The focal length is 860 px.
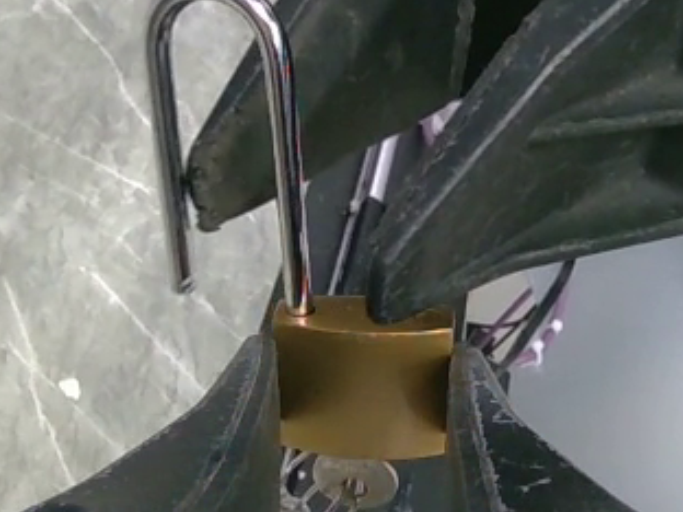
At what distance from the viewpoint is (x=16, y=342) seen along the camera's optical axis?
0.370 metres

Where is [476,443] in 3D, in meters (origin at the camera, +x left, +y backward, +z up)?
(-0.016, -0.097, -0.021)

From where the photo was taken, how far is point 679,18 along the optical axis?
138 millimetres

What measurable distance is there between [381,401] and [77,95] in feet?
1.245

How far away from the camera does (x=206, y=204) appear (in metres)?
0.146

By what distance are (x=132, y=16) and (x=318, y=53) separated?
0.383 meters

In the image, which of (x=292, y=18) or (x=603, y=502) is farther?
(x=292, y=18)

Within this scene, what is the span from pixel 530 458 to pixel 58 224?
0.353 m

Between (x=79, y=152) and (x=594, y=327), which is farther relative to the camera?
(x=594, y=327)

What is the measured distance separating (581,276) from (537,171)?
0.530 metres

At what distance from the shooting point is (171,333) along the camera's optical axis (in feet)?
1.363

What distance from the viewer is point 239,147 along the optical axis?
0.143 metres

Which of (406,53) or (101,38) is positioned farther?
(101,38)

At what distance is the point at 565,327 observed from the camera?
1.960 ft

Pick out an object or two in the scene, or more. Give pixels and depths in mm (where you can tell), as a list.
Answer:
- silver key (333, 489)
- small brass padlock (360, 375): 126 mm

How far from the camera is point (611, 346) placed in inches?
24.48

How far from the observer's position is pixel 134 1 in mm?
506

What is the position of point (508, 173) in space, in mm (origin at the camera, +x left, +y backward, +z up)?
(-25, -126, 12)
